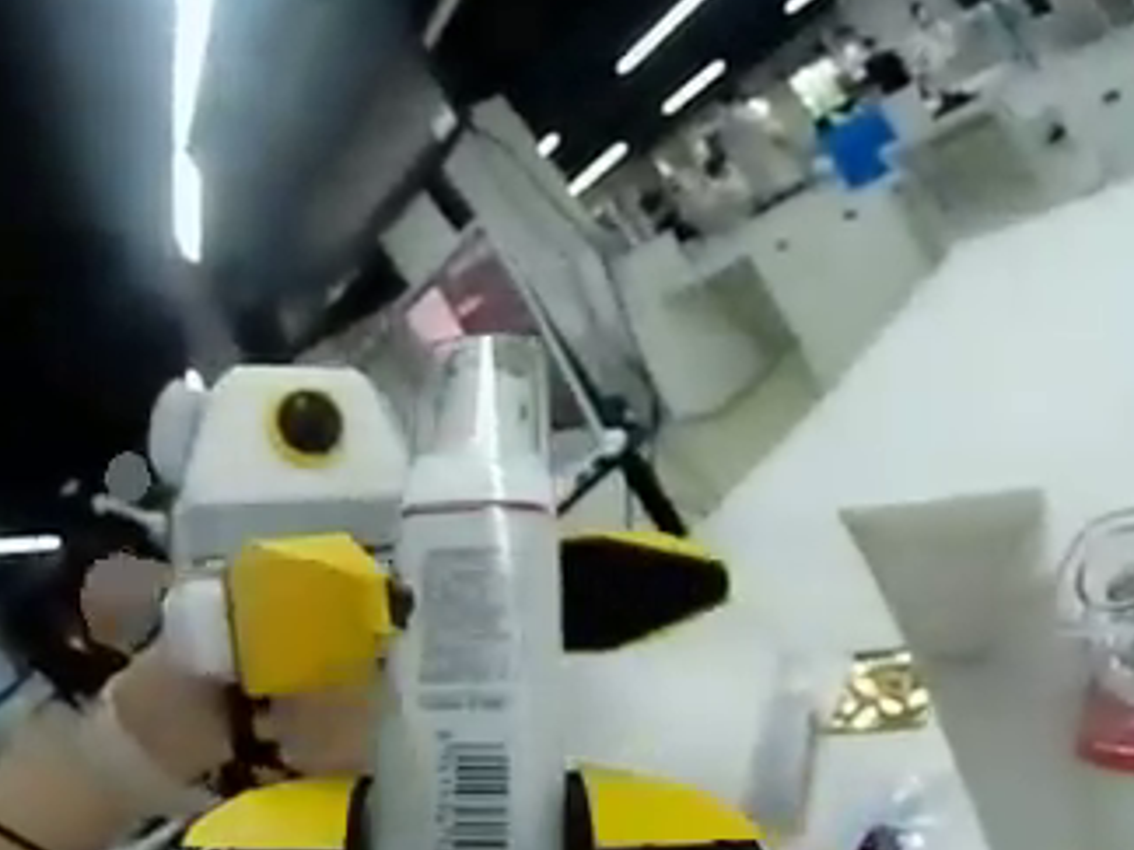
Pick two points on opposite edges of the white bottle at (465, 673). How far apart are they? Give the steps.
True span ≈ 2.4 cm
Edge pixels: (393, 673), (558, 673)
Span in the image = 558 − 393 = 165 px
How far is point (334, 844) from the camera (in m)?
0.085
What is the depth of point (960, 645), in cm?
15.5
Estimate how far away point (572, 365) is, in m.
0.710
